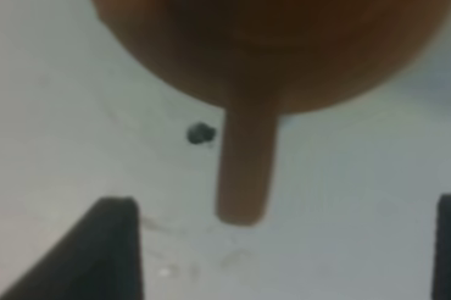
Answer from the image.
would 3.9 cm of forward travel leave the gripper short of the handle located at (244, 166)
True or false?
true
